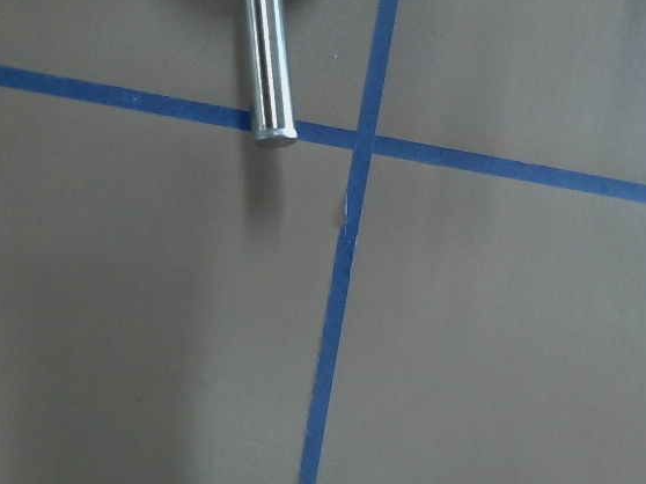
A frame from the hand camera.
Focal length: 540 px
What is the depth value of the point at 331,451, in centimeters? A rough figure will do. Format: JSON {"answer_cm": 29}
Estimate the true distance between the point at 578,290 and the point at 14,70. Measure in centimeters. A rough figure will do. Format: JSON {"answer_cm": 31}
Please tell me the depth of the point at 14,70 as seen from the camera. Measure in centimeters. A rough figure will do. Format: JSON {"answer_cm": 26}
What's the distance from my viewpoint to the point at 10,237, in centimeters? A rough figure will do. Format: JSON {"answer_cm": 27}
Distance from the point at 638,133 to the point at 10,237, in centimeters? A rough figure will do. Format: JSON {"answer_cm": 33}
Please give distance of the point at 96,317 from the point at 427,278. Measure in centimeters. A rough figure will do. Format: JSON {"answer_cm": 17}
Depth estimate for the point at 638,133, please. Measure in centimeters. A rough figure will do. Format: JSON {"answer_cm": 29}
